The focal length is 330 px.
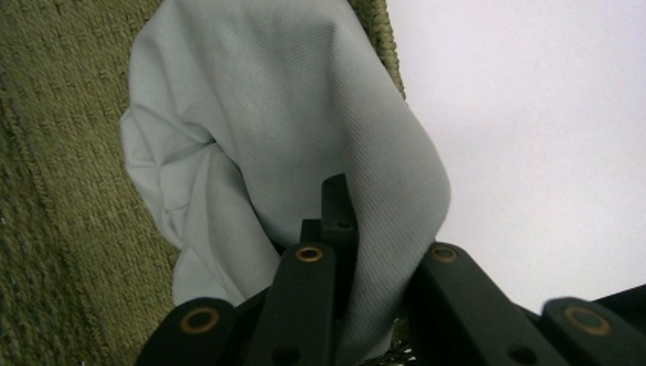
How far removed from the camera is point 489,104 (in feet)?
0.92

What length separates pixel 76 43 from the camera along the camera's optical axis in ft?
0.78

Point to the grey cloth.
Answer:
[305,130]

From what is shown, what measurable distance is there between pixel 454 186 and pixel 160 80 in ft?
0.79

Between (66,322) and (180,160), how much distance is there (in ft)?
0.51

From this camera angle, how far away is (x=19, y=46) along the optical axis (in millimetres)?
234

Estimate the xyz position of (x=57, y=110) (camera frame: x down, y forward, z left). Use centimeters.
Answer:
(-5.4, 24.2, 19.7)

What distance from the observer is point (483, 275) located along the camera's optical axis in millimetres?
69

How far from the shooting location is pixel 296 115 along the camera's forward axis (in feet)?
0.45

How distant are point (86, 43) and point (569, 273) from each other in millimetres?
455

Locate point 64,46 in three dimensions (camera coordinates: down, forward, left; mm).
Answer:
(-99, 237, 187)

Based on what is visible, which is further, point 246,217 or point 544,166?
point 544,166

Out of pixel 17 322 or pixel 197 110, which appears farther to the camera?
pixel 17 322

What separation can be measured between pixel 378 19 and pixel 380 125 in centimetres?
10.4

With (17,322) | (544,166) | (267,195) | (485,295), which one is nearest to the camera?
(485,295)

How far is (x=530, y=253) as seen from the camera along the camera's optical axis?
0.31 metres

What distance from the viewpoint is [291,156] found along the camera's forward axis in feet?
0.48

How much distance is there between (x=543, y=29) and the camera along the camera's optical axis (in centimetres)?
27.6
